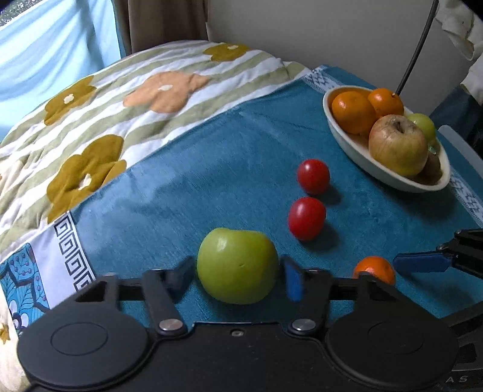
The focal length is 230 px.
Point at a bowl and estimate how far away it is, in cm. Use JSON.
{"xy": [354, 146], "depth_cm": 19.8}
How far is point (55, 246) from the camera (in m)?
0.170
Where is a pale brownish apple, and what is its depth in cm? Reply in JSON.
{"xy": [398, 144], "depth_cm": 17.1}
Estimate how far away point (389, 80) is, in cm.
63.0
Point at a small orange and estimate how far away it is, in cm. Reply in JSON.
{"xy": [376, 266], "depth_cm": 14.0}
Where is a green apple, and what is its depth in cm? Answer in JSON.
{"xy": [237, 264], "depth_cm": 11.7}
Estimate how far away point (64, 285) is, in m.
0.152
